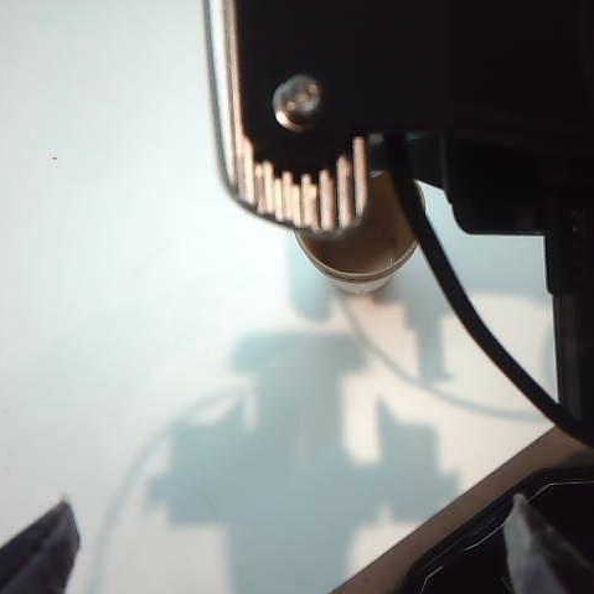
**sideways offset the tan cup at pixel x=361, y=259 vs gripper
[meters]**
0.018 m right

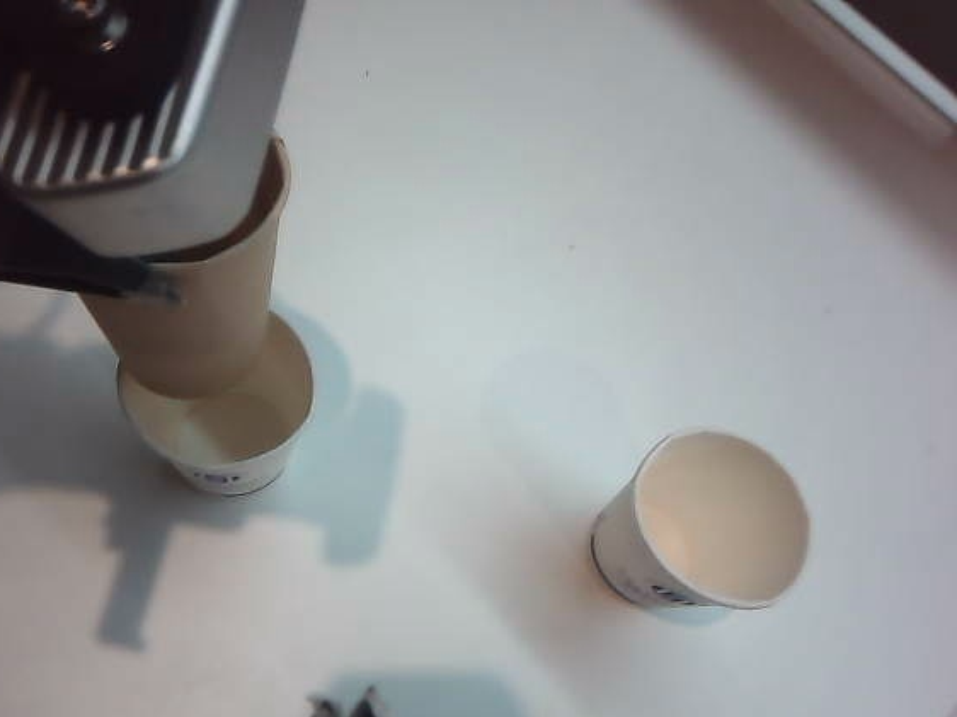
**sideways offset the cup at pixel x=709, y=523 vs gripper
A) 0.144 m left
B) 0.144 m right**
B)

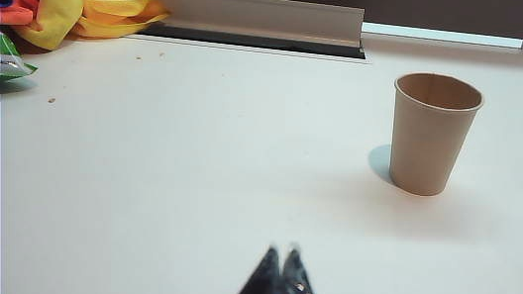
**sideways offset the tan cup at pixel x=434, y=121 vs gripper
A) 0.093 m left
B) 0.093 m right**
B)

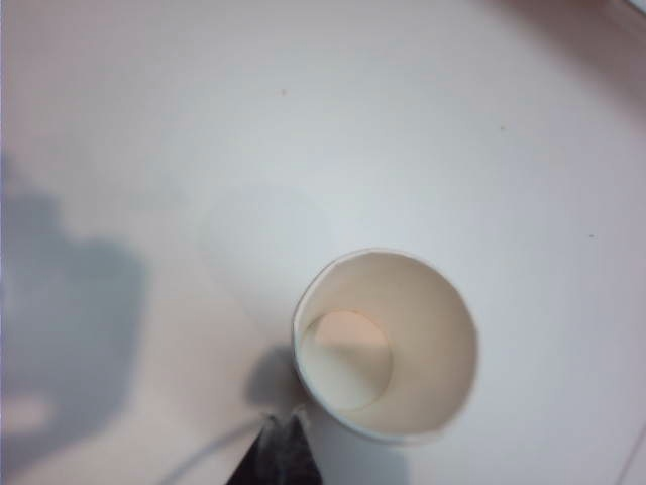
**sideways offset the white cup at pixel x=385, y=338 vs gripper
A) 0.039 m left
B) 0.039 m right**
B)

